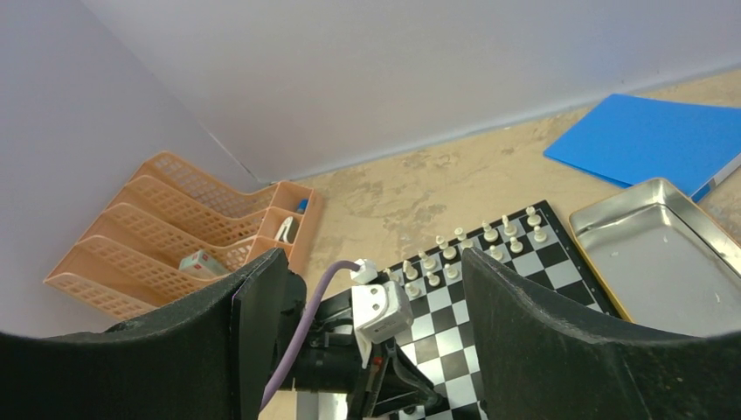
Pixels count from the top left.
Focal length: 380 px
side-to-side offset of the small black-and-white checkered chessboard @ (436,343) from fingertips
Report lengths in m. right: 0.076 m
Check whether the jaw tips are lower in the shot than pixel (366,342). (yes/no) no
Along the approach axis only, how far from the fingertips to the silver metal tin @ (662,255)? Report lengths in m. around 0.148 m
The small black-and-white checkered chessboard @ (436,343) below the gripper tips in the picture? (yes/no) yes
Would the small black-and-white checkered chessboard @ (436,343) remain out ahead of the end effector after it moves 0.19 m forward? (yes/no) no
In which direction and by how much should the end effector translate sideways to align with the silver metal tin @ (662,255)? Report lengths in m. right: 0.323 m
